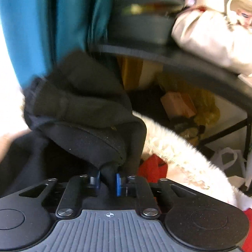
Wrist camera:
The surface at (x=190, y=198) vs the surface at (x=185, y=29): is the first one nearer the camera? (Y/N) Y
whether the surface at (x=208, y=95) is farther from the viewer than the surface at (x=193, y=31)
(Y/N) Y
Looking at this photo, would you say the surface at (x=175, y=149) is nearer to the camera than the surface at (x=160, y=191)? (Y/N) N
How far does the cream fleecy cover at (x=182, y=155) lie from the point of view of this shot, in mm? ~191 millimeters
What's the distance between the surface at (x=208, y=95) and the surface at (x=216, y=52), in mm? ~409 millimeters
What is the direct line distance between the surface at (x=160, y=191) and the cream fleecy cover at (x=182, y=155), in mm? ~127 millimeters
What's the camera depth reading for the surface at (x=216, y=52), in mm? ~199 millimeters
